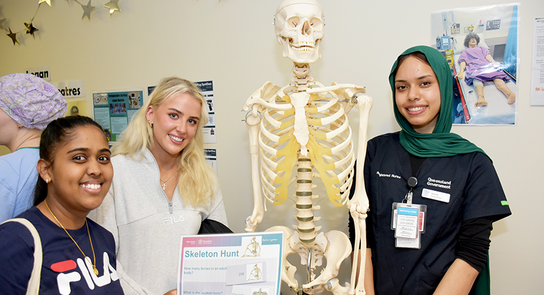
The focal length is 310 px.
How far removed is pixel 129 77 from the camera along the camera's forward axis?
8.14 feet

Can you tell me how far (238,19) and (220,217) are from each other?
136 centimetres

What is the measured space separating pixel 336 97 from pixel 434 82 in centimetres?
42

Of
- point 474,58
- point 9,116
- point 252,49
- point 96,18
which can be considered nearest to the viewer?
point 9,116

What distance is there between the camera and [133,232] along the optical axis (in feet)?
4.30

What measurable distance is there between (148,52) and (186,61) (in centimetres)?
35

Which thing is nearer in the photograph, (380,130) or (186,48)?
(380,130)

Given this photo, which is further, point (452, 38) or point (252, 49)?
point (252, 49)

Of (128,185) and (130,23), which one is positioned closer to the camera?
(128,185)

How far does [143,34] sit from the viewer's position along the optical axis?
239 centimetres

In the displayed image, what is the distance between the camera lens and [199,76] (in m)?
2.27

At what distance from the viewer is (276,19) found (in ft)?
4.73

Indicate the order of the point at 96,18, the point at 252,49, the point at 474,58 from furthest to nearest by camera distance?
the point at 96,18 > the point at 252,49 > the point at 474,58

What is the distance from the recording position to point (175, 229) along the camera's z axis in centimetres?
136

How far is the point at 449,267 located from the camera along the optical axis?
1259 millimetres

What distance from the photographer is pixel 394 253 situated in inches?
53.4

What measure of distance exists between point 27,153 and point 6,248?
52 centimetres

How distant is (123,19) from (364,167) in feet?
7.10

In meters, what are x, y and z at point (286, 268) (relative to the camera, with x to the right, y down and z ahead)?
(0.07, 0.56, 1.45)

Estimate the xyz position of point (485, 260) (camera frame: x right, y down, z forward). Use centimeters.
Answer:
(85, 45, 124)

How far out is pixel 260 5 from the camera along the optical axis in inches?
81.4

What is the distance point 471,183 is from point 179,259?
1.20m

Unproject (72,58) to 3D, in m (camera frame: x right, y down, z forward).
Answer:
(-1.70, -0.76, 2.66)
